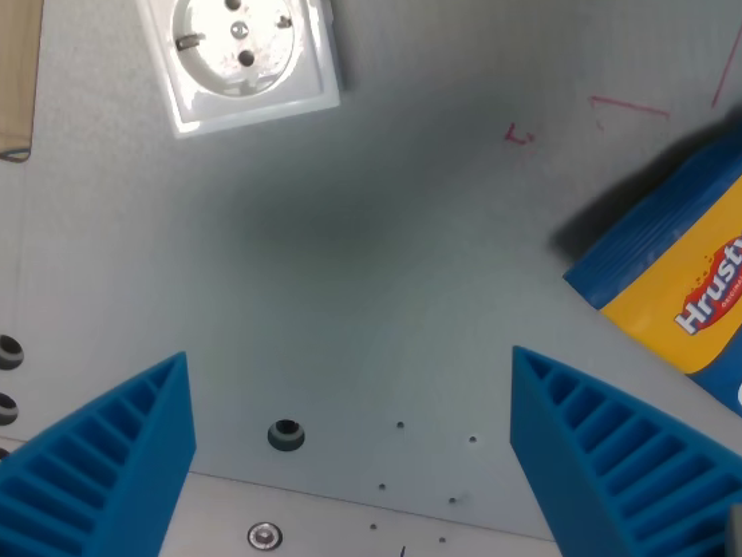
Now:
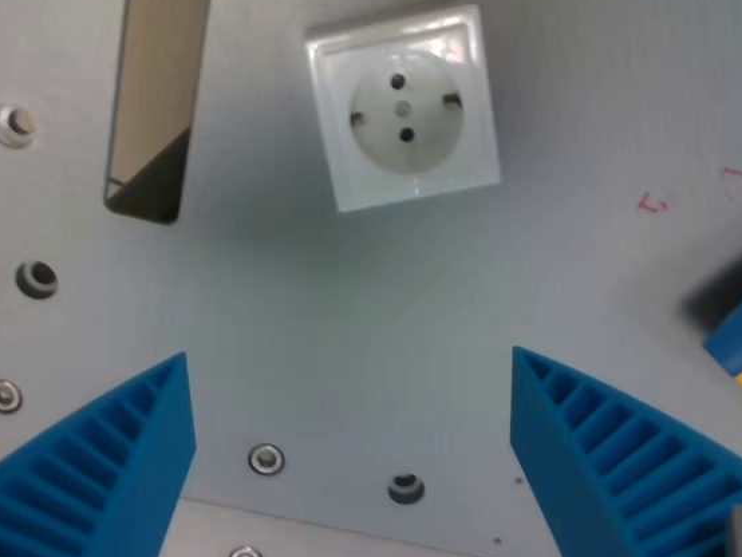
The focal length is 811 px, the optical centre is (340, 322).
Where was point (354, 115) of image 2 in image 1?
[185, 35]
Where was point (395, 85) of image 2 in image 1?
[232, 5]
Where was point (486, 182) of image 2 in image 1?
[328, 106]
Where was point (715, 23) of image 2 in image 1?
out of view
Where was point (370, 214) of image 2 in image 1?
[230, 149]
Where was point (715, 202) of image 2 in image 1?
[582, 134]
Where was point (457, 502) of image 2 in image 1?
[342, 449]
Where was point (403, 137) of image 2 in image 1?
[242, 60]
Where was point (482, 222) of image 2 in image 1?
[347, 157]
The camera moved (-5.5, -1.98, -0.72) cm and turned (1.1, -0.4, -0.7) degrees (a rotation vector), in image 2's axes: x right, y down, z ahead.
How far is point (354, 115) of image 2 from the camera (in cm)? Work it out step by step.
Match in image 1: (185, 35)
Lens distortion: small
With the camera's turn undone = (185, 35) rotated by (-1.1, 0.4, 0.7) degrees = (195, 51)
Shift in x = 195 - 354 = -159 px
Pixels from centre = 195 - 340 = -145 px
Depth = (focal length · move right - pixels from centre · move ahead) / shift = (811 · (-5.5) - (-145) · (-0.72)) / (-159) = (-4460.5 - 104.4) / (-159) = -4564.9 / (-159) = 28.7 cm
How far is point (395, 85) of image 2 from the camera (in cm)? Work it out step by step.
Match in image 1: (232, 5)
Lens distortion: small
With the camera's turn undone = (232, 5) rotated by (-1.1, 0.4, 0.7) degrees = (242, 22)
Shift in x = 242 - 395 = -153 px
Pixels from centre = 242 - 340 = -98 px
Depth = (focal length · move right - pixels from centre · move ahead) / shift = (811 · (-5.5) - (-98) · (-0.72)) / (-153) = (-4460.5 - 70.56) / (-153) = -4531.06 / (-153) = 29.6 cm
